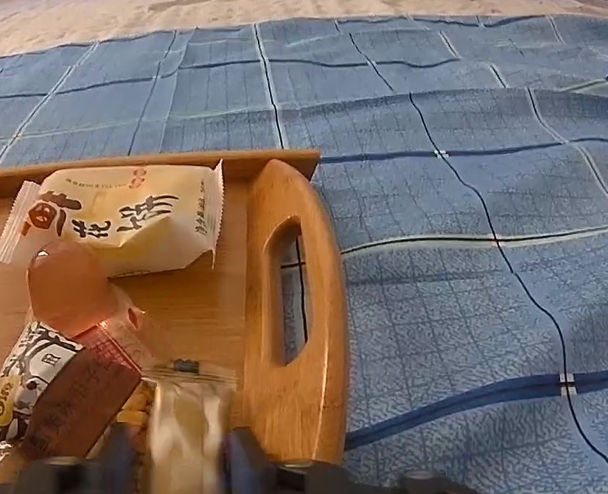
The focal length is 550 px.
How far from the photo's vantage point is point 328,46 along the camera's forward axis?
59.0 centimetres

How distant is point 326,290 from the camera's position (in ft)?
0.650

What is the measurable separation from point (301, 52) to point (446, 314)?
0.408 m

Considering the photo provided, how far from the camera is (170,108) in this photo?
1.441 ft

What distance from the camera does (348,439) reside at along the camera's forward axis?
0.185m

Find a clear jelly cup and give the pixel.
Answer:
[64,290]

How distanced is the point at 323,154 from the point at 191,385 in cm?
22.2

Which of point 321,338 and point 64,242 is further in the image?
point 64,242

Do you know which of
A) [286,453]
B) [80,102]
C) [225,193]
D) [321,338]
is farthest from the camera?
[80,102]

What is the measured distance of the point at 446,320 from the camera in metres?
0.233

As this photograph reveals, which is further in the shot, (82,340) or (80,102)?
(80,102)

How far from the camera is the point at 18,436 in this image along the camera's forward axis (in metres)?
0.155

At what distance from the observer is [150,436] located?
0.533ft

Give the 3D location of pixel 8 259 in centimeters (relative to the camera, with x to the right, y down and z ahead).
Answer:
(-12.8, 0.4, 21.5)

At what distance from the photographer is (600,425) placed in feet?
0.604

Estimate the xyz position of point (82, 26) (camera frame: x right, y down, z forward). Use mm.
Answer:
(-340, -368, 791)

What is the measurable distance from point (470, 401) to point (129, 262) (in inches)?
5.95

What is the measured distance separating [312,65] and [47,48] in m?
0.402

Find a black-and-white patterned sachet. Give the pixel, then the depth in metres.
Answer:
(27, 386), 0.161 metres

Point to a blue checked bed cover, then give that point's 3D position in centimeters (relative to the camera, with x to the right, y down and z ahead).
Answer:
[525, 290], at (10.6, 1.8, 24.7)
